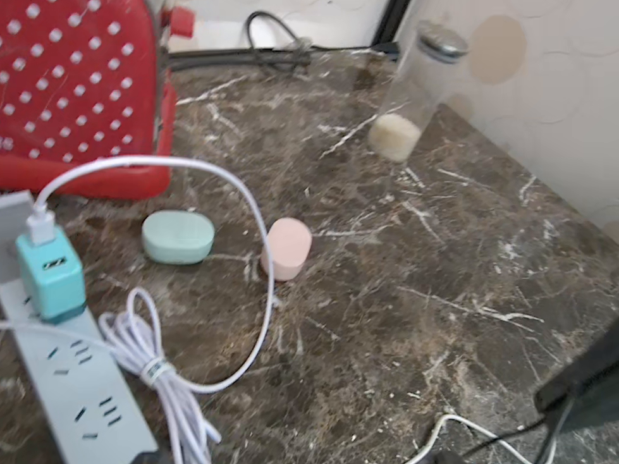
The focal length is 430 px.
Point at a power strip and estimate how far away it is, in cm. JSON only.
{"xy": [100, 429], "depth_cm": 24.2}
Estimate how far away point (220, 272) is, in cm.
37.8
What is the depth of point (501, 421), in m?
0.364
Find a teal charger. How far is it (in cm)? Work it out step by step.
Pixel: (49, 263)
Edge pixels: (44, 243), (62, 320)
Apparent span = sqrt((62 - 44)^2 + (320 - 243)^2) = 79 px
Real span ≈ 4.7 cm
Depth = focal length * real span / apparent span = 430 * 4.7 / 79 = 25.6 cm
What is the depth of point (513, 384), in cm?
39.4
